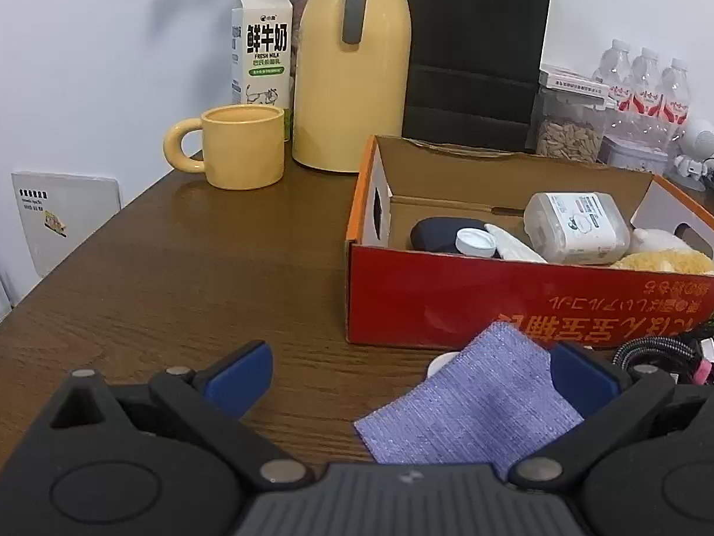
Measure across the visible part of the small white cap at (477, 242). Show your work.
Real size ≈ 3.0 cm
Opposite edges: (455, 240), (496, 244)
Size in pixels = √((496 - 455)² + (244 - 240)²) = 41 px
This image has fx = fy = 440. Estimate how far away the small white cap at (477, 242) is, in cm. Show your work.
Distance = focal length · real size / size in pixels = 440 · 3.0 / 41 = 32.2 cm
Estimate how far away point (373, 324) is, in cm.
25.3
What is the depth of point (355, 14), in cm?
40.8
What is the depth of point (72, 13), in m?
0.628
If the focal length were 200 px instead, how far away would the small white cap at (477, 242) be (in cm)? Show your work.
Distance = focal length · real size / size in pixels = 200 · 3.0 / 41 = 14.6 cm
